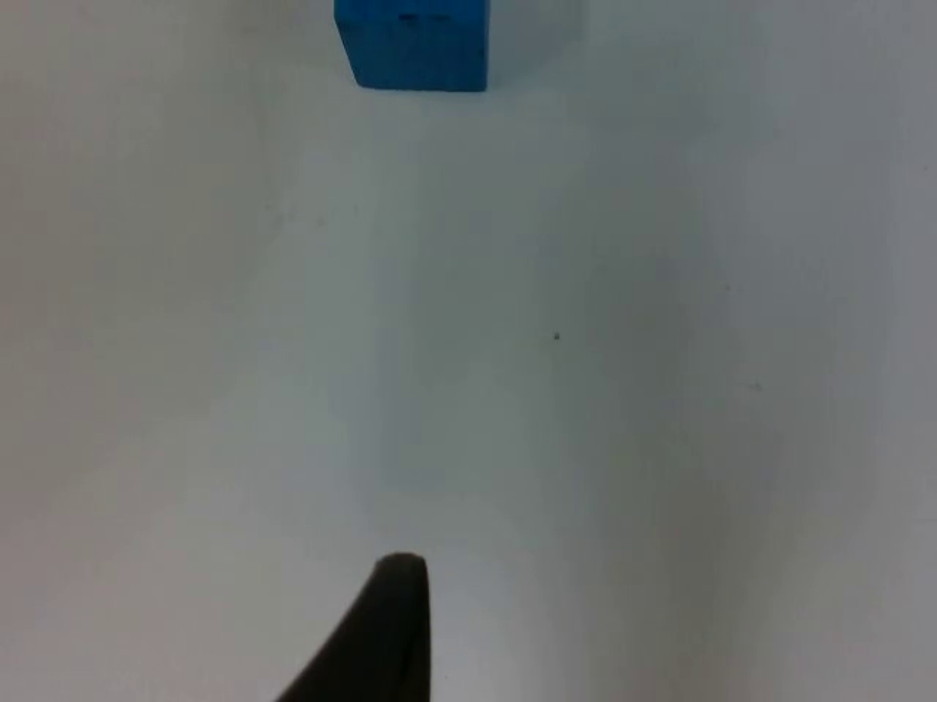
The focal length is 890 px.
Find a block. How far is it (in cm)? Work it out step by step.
Pixel: (413, 41)
Edges: (343, 46), (488, 46)
Size in pixels = 488 - 343 = 145 px
True size ≈ 5.0 cm
Depth = focal length · true size / size in pixels = 890 · 5.0 / 145 = 30.7 cm
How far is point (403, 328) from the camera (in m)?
0.331
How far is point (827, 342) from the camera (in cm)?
32.4
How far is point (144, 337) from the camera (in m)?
0.334
